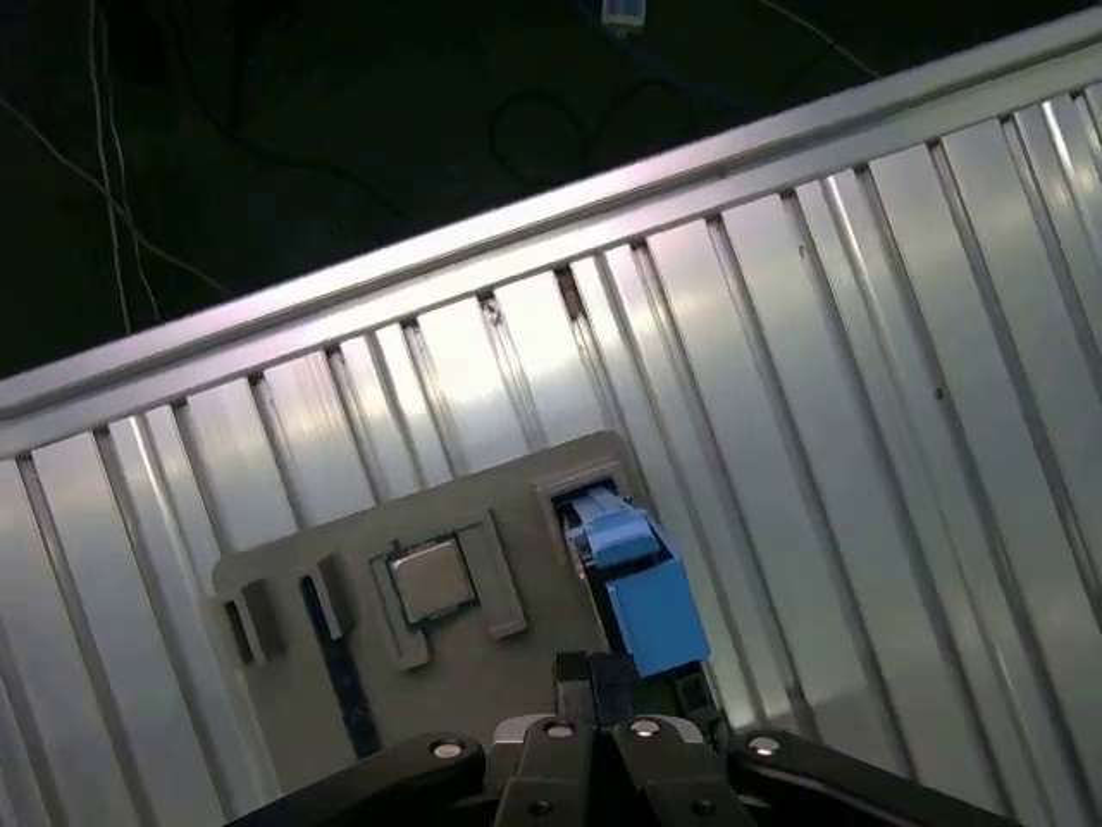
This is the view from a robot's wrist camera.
How wide must the gripper open to fit around the square silver processor chip at (434, 586)? Reply in plain English.
Answer:
3.2 cm
Can you tell how far the square silver processor chip at (434, 586) is from the camera? Reply in plain English.
Answer:
Approximately 31.6 cm.
